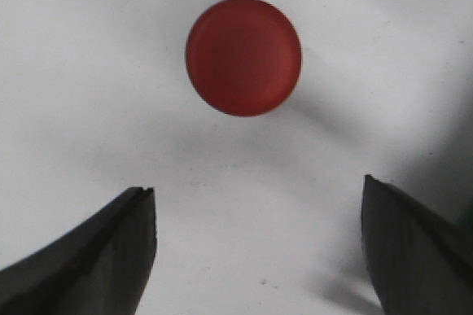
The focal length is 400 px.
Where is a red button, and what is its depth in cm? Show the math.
Position in the image: (243, 45)
Edges: (186, 56), (301, 56)
Size in pixels = 301 − 186 = 115 px
Physical size ≈ 3.8 cm
Depth = focal length × physical size / size in pixels = 400 × 3.8 / 115 = 13.2 cm
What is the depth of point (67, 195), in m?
0.22
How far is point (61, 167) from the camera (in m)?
0.21
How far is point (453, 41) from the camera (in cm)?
20.8
